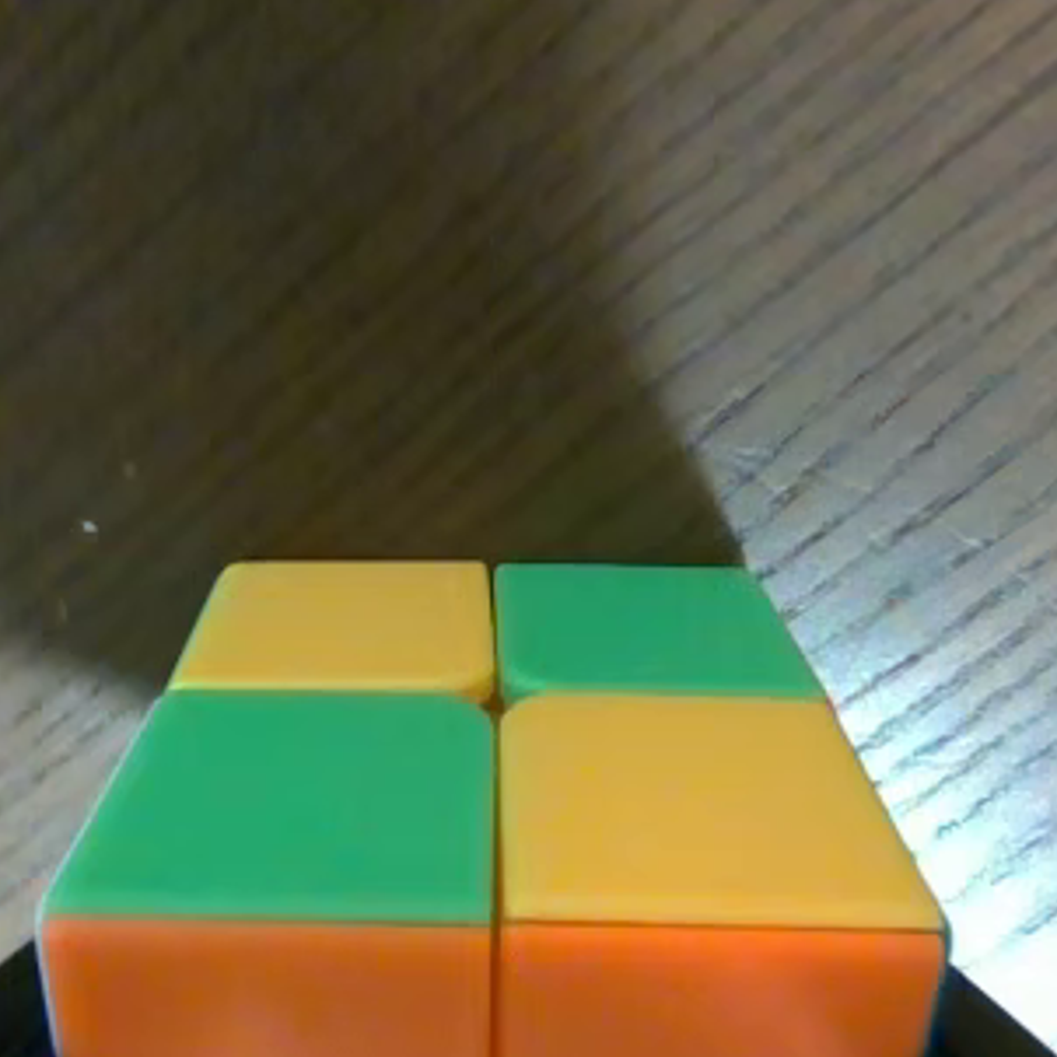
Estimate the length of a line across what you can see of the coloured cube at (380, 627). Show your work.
Physical size ≈ 2.4 cm
Opposite edges: (200, 619), (490, 632)
Size in pixels = √((490 − 200)² + (632 − 619)²) = 290 px
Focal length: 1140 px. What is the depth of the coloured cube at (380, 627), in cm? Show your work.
Depth = focal length × physical size / size in pixels = 1140 × 2.4 / 290 = 9.4 cm
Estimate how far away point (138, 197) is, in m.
0.094
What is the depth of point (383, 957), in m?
0.062
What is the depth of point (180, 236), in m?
0.096
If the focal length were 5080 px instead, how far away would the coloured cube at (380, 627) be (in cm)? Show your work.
Depth = focal length × physical size / size in pixels = 5080 × 2.4 / 290 = 42.0 cm
